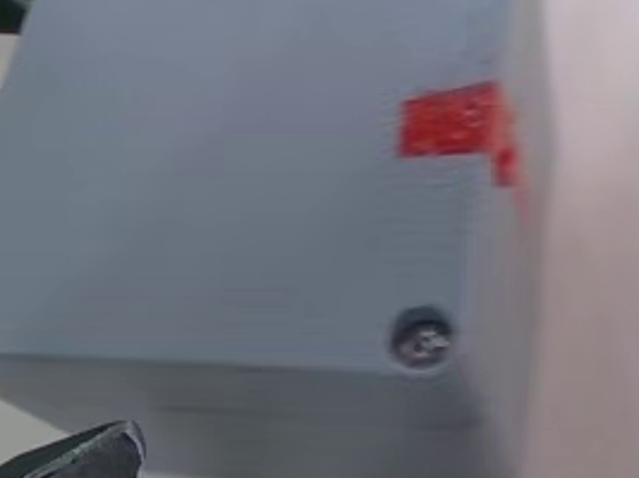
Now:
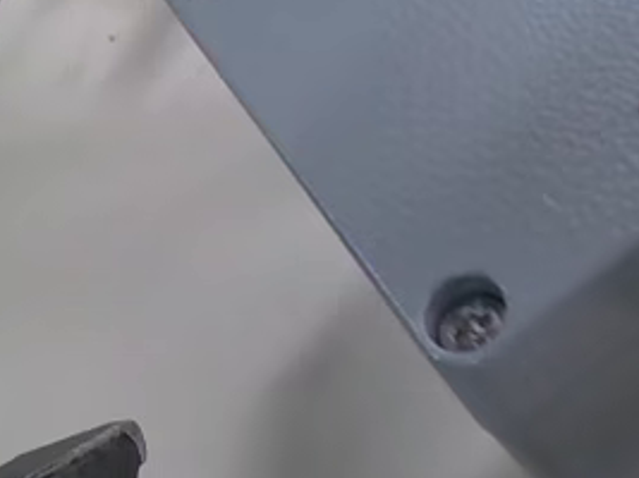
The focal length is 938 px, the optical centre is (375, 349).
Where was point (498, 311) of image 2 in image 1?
moved
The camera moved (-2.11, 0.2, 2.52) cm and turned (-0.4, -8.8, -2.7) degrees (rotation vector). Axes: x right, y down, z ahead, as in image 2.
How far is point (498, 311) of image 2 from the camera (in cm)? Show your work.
In image 1: it moved, so can't triangulate
Depth ≈ 8.2 cm
